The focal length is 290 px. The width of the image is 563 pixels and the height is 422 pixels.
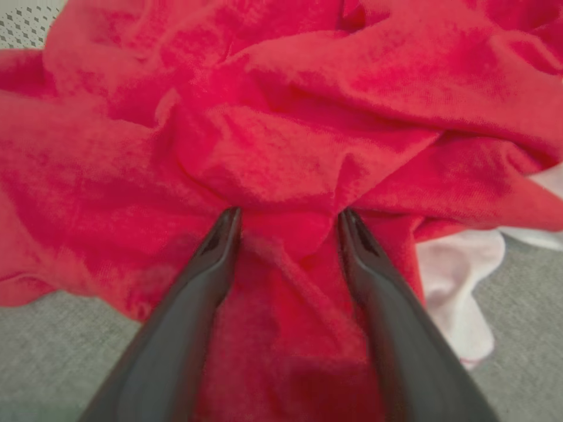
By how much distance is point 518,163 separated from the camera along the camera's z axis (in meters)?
0.086

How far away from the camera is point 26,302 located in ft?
0.287

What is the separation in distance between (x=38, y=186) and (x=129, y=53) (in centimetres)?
5.5

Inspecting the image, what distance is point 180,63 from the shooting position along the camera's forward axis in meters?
0.098

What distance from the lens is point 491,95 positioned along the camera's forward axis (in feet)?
0.284

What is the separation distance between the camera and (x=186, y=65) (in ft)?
0.321

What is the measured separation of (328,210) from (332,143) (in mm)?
20

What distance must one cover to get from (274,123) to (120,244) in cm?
6.2

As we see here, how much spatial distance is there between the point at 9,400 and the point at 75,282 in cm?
4.1

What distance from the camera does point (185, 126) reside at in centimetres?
9.3

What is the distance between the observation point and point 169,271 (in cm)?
9.0

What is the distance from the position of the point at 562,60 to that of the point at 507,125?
59 millimetres

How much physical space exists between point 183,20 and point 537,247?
0.155 metres

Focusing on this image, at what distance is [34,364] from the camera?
0.085 meters

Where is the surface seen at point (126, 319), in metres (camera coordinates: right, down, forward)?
(-0.048, 0.034, 0.089)

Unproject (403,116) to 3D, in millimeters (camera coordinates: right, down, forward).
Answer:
(37, -29, 86)

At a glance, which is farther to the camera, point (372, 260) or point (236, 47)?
point (236, 47)

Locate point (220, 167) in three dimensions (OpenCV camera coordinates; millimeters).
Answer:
(-19, -13, 88)

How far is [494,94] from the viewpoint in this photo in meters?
0.086

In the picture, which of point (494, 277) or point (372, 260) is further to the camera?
point (494, 277)
